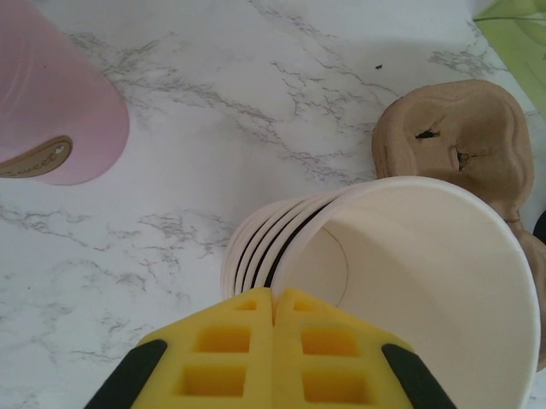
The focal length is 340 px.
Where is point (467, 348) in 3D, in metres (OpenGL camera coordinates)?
(0.070, -0.052, -0.119)

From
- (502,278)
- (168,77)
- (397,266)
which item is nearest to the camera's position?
(502,278)

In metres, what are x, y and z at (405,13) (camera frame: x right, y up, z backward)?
(0.130, 0.184, -0.320)

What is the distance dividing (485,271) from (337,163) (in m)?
0.203

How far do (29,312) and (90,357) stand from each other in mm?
63

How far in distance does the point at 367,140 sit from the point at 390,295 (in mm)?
191

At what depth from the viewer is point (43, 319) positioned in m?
0.278

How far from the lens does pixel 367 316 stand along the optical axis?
16.3 centimetres

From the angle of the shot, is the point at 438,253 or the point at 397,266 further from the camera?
the point at 397,266

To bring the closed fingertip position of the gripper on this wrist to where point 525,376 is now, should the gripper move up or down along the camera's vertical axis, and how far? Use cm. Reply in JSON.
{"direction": "down", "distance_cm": 2.4}

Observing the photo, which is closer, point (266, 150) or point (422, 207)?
point (422, 207)

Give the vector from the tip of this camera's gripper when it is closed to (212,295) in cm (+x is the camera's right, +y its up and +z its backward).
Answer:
(-5.3, -5.1, -19.7)

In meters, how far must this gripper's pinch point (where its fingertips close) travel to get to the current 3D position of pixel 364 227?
0.073

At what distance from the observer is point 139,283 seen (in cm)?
28.7

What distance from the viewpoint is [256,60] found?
0.305 meters

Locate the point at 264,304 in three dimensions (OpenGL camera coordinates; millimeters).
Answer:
(-2, -24, -80)

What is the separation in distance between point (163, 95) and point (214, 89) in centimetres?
4.6

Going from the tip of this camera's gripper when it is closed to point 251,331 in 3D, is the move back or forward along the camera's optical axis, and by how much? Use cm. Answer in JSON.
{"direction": "back", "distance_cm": 2.6}

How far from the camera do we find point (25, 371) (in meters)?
0.276

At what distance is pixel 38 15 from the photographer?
17.0cm

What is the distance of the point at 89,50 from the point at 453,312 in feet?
1.093

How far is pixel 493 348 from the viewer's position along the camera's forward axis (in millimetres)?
112

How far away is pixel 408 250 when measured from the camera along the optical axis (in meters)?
0.141

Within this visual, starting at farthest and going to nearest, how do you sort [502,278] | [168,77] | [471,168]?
1. [168,77]
2. [471,168]
3. [502,278]

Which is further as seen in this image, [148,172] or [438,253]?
[148,172]

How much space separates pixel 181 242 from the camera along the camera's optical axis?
292 mm

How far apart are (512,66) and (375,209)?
0.303 metres
